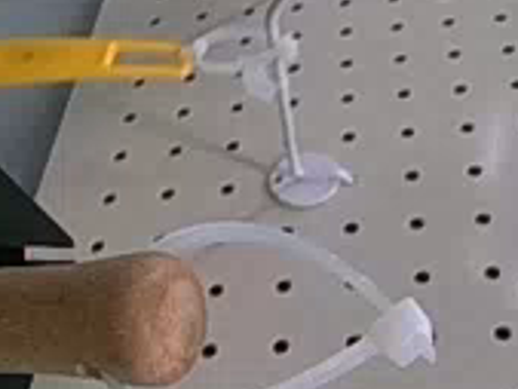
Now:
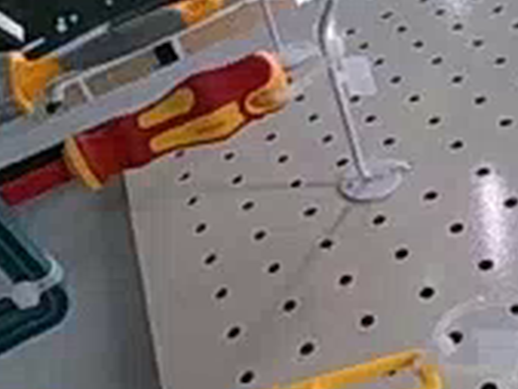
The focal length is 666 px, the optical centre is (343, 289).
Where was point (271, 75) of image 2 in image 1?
out of view
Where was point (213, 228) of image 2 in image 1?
out of view
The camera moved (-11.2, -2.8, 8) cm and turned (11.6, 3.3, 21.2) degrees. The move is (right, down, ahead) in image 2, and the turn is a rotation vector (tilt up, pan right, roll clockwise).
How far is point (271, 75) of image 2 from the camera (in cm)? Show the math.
Same point in image 1: out of view, so can't triangulate
Depth by eye: about 28.4 cm
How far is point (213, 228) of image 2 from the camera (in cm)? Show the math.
Same point in image 1: out of view, so can't triangulate
Depth by eye: about 36.9 cm
